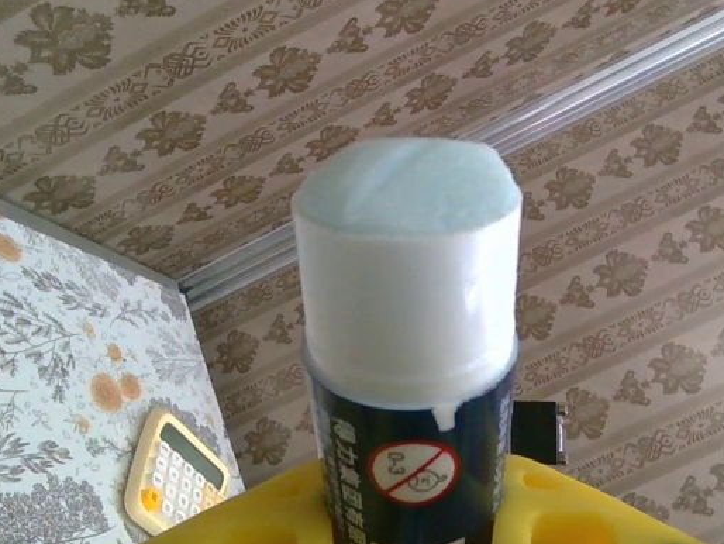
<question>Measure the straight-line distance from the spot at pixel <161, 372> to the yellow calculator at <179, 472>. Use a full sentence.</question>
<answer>Going straight from the spot at pixel <161, 372> to the yellow calculator at <179, 472> covers 6 in.</answer>
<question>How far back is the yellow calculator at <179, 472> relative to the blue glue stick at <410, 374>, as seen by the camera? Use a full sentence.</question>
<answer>Behind the blue glue stick at <410, 374>, at a greater camera distance, sits the yellow calculator at <179, 472>, by 19 in.</answer>
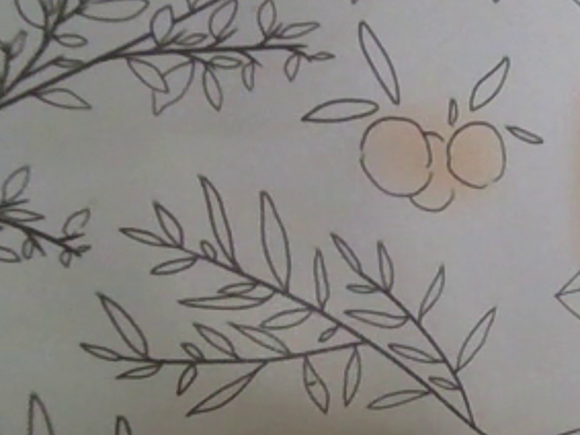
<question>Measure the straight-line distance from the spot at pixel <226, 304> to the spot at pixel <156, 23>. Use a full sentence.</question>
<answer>Going straight from the spot at pixel <226, 304> to the spot at pixel <156, 23> covers 1 in.</answer>
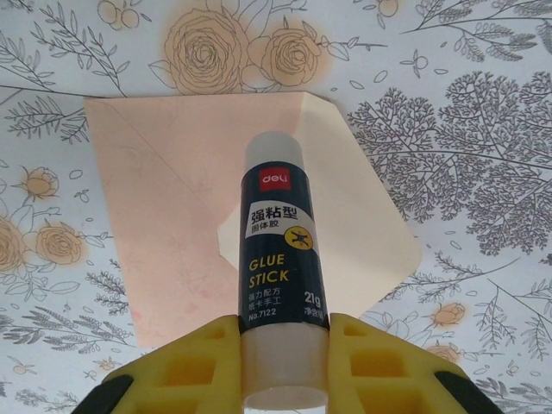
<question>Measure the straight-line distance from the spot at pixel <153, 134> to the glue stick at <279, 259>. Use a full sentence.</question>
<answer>Going straight from the spot at pixel <153, 134> to the glue stick at <279, 259> covers 5 in.</answer>
